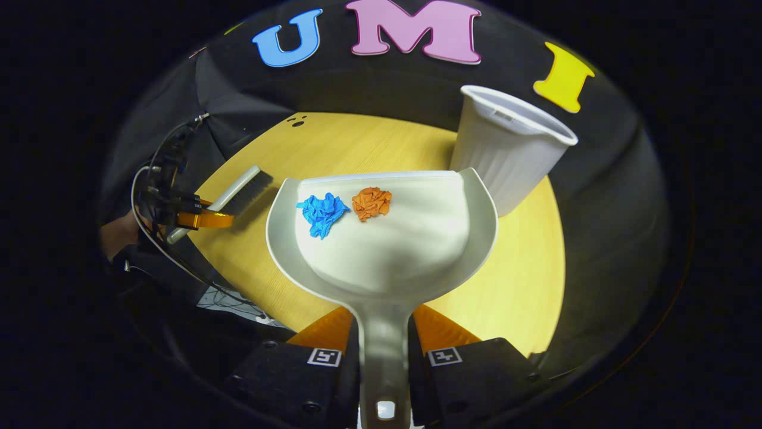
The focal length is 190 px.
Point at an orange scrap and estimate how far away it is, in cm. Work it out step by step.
Position in the image: (372, 202)
Edge pixels: (353, 208), (391, 196)
Size in the image = √((391 - 353)² + (208 - 196)²) = 40 px
Real size ≈ 4.0 cm
Depth = focal length × real size / size in the image = 190 × 4.0 / 40 = 19.0 cm
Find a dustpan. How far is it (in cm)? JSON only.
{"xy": [387, 238], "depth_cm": 17.1}
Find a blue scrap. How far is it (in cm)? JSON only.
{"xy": [321, 213], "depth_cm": 18.3}
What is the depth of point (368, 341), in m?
0.087
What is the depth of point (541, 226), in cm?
20.9
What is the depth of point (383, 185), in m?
0.192
